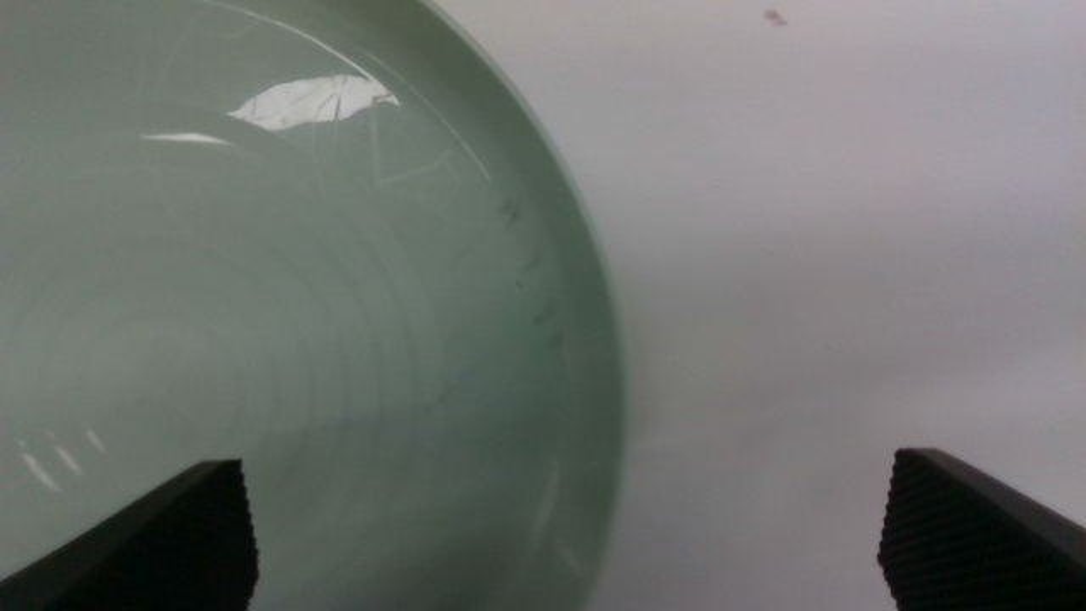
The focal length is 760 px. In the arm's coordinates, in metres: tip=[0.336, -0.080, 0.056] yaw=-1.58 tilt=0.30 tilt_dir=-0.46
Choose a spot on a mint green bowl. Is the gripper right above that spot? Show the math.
Mint green bowl: at (257, 306)
Going straight down, the gripper lands at: (539, 439)
Error right in the picture: about -0.059 m
Error up in the picture: about 0.029 m
Picture right, in the arm's axes = (cos(yaw), sin(yaw)) = (cos(-1.58), sin(-1.58)) = (-0.009, -1.000)
Picture up, in the arm's axes = (-sin(yaw), cos(yaw)) = (1.000, -0.009)
Move = error right * picture right + error up * picture up = -0.059 * (-0.009, -1.000) + 0.029 * (1.000, -0.009) = (0.030, 0.059) m
Target = tip + move = (0.336, -0.080) + (0.030, 0.059) = (0.366, -0.021) m
Length of the move = sqrt(0.030^2 + 0.059^2) = 0.066 m
Lined up (within 0.02 m)? 0.066 >= 0.02, so no
